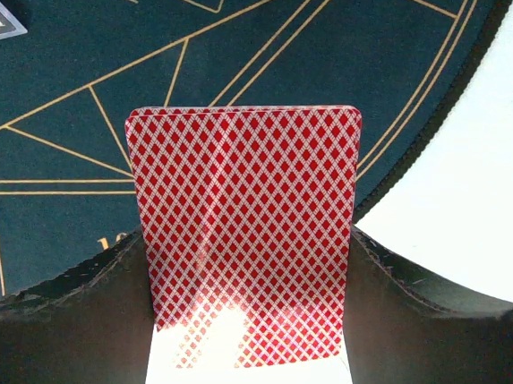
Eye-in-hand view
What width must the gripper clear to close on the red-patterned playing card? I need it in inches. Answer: About 2.4 inches.
